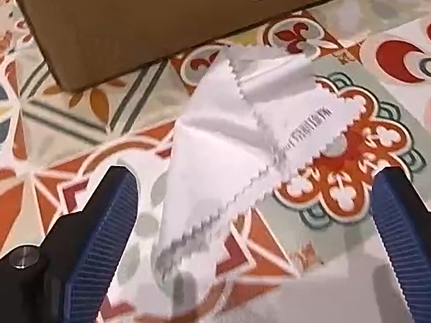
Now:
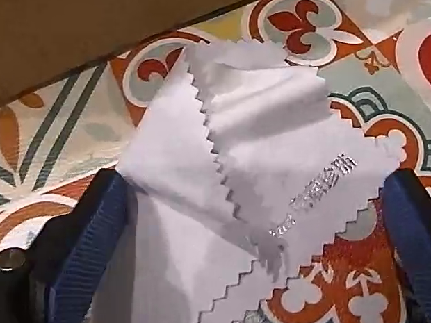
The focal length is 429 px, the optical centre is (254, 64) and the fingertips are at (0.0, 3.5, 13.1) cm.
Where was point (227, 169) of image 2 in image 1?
[252, 115]
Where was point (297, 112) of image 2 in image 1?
[295, 83]
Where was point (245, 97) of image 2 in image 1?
[261, 74]
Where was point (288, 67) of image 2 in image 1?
[289, 56]
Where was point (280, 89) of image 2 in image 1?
[284, 67]
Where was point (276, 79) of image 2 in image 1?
[282, 62]
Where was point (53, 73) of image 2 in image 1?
[133, 65]
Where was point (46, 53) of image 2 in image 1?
[133, 49]
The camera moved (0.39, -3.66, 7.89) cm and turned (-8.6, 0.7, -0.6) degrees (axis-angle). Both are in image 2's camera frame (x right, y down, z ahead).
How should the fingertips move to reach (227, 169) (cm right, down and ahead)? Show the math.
Match in image 1: (252, 115)
Lens distortion: small
Corrected for the turn = (252, 115) rotated by (8.6, -0.7, 0.6) degrees = (247, 50)
Parallax in y = 50 - 169 = -119 px
Pixels from centre = 50 - 64 = -14 px
Depth = (focal length * move down - pixels from centre * move ahead) / parallax = (429 * (-3.66) - (-14) * 7.89) / (-119) = (-1570.14 - (-110.46)) / (-119) = -1459.68 / (-119) = 12.3 cm
Right of the camera = (x - centre x) * depth / focal length = (227 - 254) * 12.3 / 429 = -0.8 cm
Down from the camera = (y - centre y) * depth / focal length = (169 - 64) * 12.3 / 429 = 3.0 cm
Offset = (right, down, depth) - fingertips = (-0.8, 3.0, 12.3) - (0.0, 3.5, 13.1) = (-0.8, -0.5, -0.8) cm
If I closed now, would that point be between the fingertips? yes
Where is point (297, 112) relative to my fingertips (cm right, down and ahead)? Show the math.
Match in image 1: (295, 83)
Lens distortion: small
Corrected for the turn = (295, 83) rotated by (8.6, -0.7, 0.6) degrees = (290, 19)
Parallax in y = 19 - 112 = -93 px
Pixels from centre = 19 - 64 = -45 px
Depth = (focal length * move down - pixels from centre * move ahead) / parallax = (429 * (-3.66) - (-45) * 7.89) / (-93) = (-1570.14 - (-355.05)) / (-93) = -1215.09 / (-93) = 13.1 cm
Right of the camera = (x - centre x) * depth / focal length = (297 - 254) * 13.1 / 429 = 1.3 cm
Down from the camera = (y - centre y) * depth / focal length = (112 - 64) * 13.1 / 429 = 1.5 cm
Offset = (right, down, depth) - fingertips = (1.3, 1.5, 13.1) - (0.0, 3.5, 13.1) = (1.3, -2.0, 0.0) cm
If I closed now, would that point be between the fingertips? no
